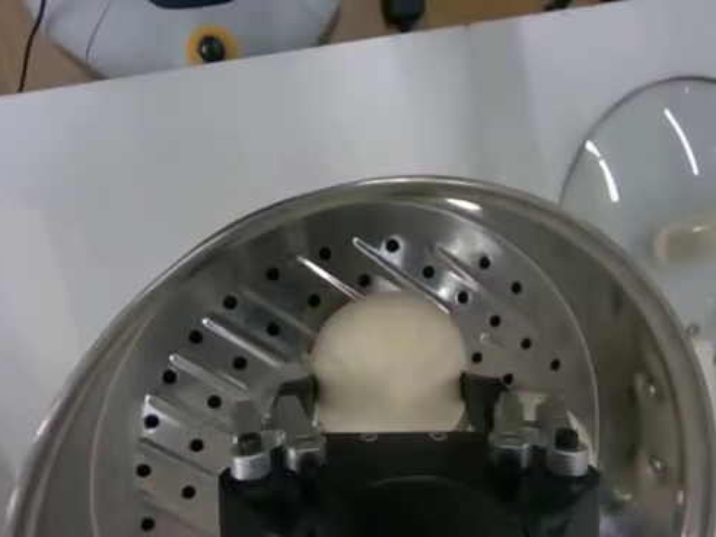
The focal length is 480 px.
### what is distance of the point at (x=710, y=431) to the camera
roughly 0.212 m

### How far apart are the point at (x=9, y=460) and the point at (x=222, y=317) in real space, point to point?
roughly 0.256 m

### Quick one: depth of the point at (x=201, y=279)?
roughly 0.224 m

